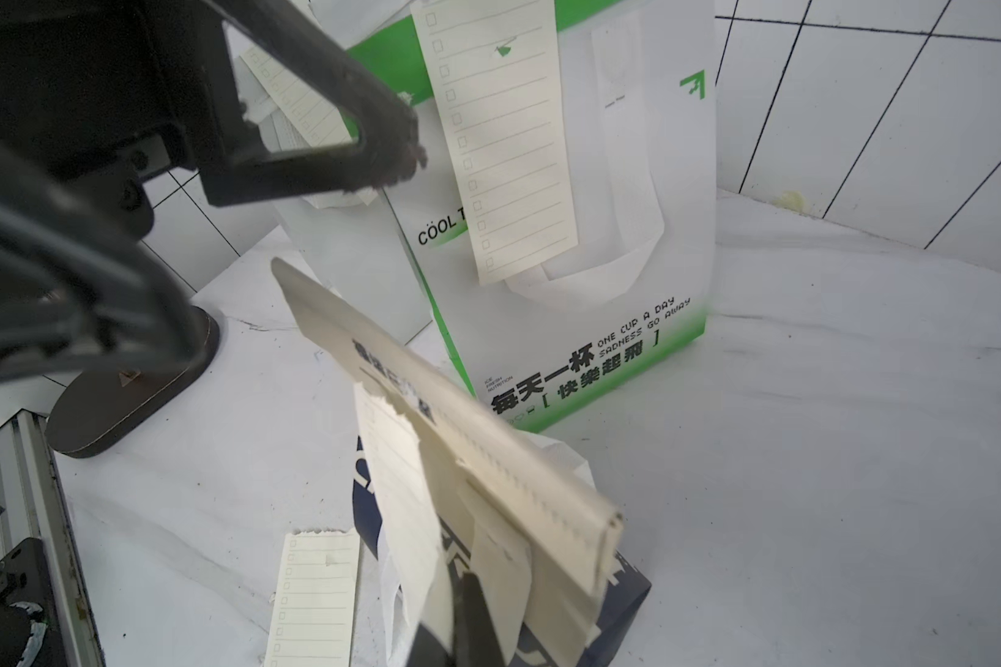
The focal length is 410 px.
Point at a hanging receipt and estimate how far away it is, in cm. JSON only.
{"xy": [509, 139], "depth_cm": 21.9}
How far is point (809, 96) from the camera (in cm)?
34.8
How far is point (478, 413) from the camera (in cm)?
8.7
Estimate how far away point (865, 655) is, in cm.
23.6
